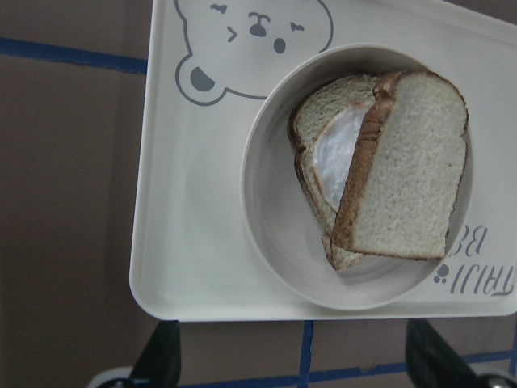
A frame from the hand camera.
remaining gripper advance to the bread at column 409, row 153 in centimetres? Round it.

9 cm

My fingers vs the bread at column 409, row 153: how far apart, left to right in centimetres? Round it.

right by 8 cm

From the wrist camera's point of view, how high or low is the bread at column 409, row 153 relative to the gripper's aim in centimetres? Round it.

up by 8 cm

